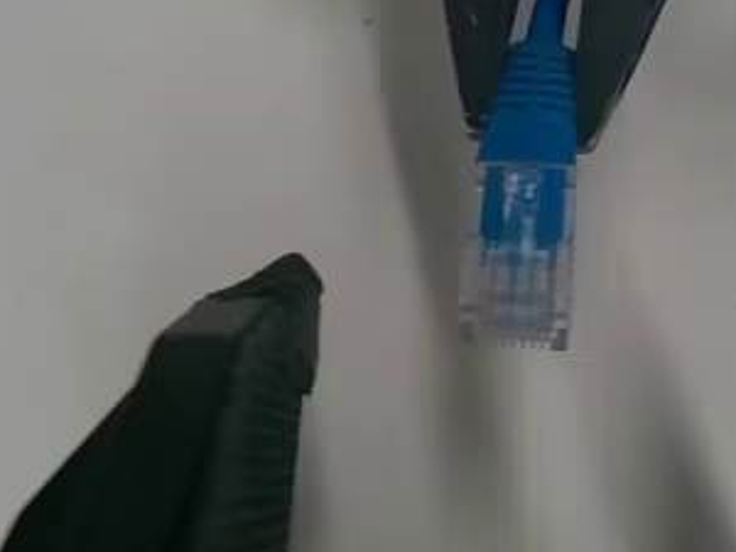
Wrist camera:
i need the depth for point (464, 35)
around 111mm

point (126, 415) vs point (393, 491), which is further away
point (393, 491)

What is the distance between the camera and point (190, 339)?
around 82mm

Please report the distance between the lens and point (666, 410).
around 139mm

